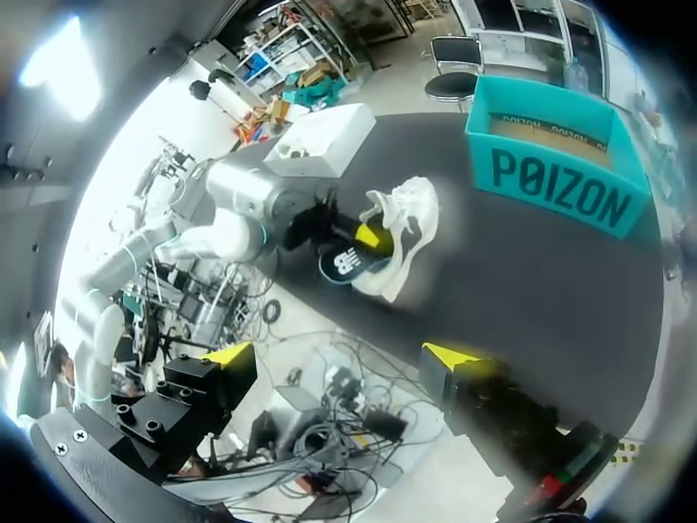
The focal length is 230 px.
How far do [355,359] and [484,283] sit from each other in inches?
35.91

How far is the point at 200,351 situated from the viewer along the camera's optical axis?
2099mm

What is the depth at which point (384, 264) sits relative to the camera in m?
0.40

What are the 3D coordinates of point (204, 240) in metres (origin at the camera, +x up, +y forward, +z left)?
(0.054, 0.454, 0.309)

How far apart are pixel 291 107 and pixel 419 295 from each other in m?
3.82

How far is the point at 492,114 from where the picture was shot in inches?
17.45

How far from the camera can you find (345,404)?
100.5 centimetres

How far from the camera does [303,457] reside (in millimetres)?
755

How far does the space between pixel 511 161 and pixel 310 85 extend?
11.532 ft

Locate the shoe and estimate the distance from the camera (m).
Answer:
(405, 223), 0.407 m

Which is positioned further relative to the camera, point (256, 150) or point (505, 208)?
point (256, 150)

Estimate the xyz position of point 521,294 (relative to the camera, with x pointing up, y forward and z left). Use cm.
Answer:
(-5.5, 31.4, -32.0)

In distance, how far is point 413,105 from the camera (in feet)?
6.27

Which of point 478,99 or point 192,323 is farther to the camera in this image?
point 192,323

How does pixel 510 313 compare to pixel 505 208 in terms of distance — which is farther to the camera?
pixel 505 208

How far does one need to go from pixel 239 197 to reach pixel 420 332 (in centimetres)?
42.5

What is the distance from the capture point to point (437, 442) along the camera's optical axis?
0.73m

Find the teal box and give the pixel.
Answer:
(555, 175)

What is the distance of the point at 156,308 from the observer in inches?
131.47
